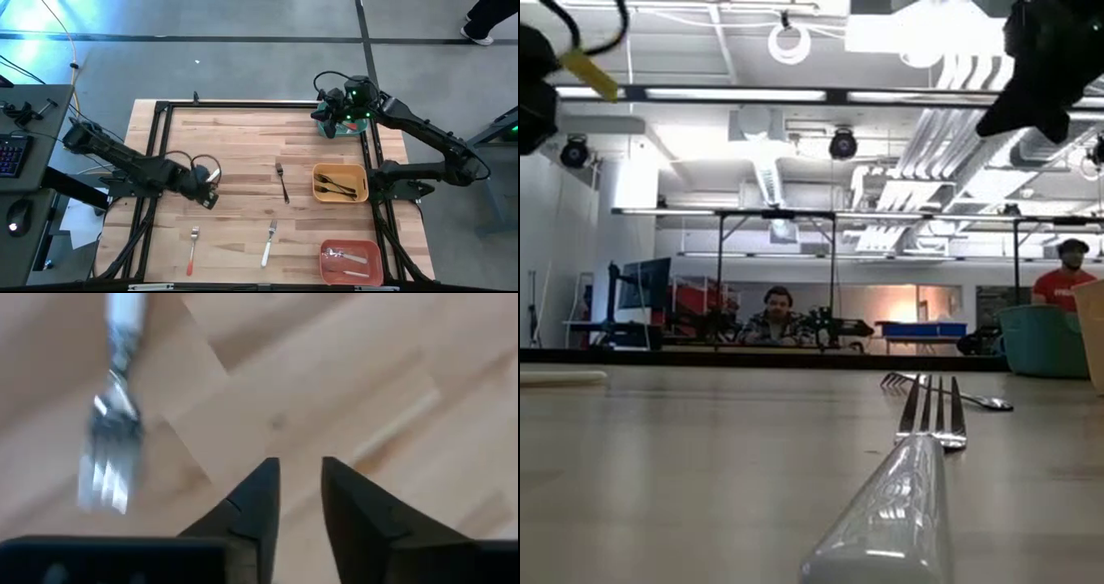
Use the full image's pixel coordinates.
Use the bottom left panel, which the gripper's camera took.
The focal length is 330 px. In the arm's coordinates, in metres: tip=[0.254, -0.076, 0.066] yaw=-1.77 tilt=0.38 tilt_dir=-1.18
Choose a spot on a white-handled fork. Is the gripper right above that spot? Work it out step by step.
White-handled fork: at (116, 363)
Where the gripper would land: (248, 431)
Error right in the image ~ -0.066 m
Error up in the image ~ 0.038 m
Image right, in the arm's axes = (cos(yaw), sin(yaw)) = (cos(-1.77), sin(-1.77)) = (-0.198, -0.980)
Image up, in the arm's axes = (-sin(yaw), cos(yaw)) = (0.980, -0.198)
Move = error right * image right + error up * image up = -0.066 * (-0.198, -0.980) + 0.038 * (0.980, -0.198) = (0.050, 0.057) m
Target = tip + move = (0.254, -0.076) + (0.050, 0.057) = (0.304, -0.019) m
Length of the move = sqrt(0.050**2 + 0.057**2) = 0.076 m
Lined up (within 0.02 m)? 0.076 >= 0.02, so no
